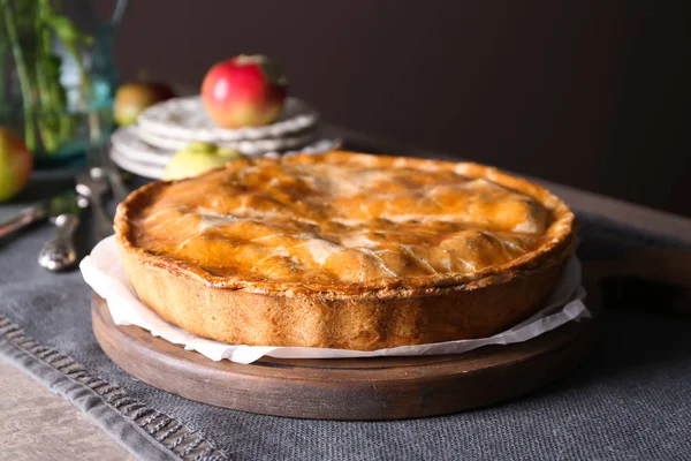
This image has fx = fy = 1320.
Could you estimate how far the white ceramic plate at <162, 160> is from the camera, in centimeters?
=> 107.5 cm.
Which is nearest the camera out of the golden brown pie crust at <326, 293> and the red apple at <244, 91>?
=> The golden brown pie crust.
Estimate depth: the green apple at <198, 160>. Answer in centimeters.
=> 103.5 cm.
